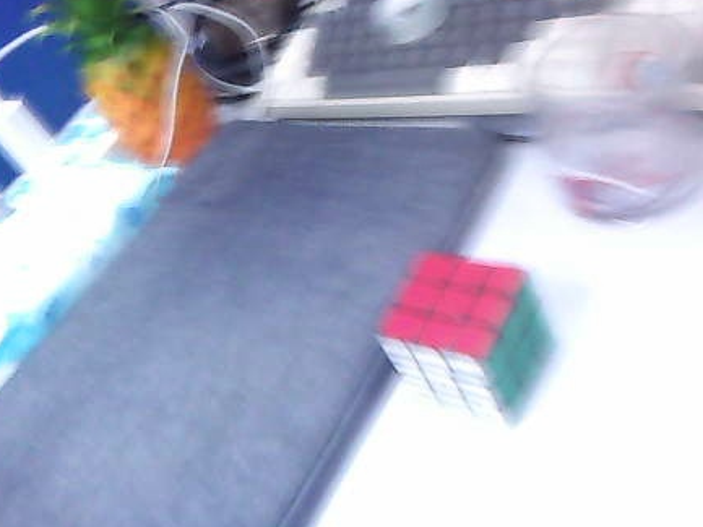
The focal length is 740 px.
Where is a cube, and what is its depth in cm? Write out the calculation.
Location: (463, 334)
Endpoints: (397, 296), (543, 366)
Size in pixels = sqrt((543 - 397)^2 + (366 - 296)^2) = 162 px
Actual size ≈ 8.2 cm
Distance from the camera = focal length * actual size / size in pixels = 740 * 8.2 / 162 = 37.5 cm
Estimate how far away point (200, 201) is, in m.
0.594
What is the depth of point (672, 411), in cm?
33.4
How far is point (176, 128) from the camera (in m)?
0.655
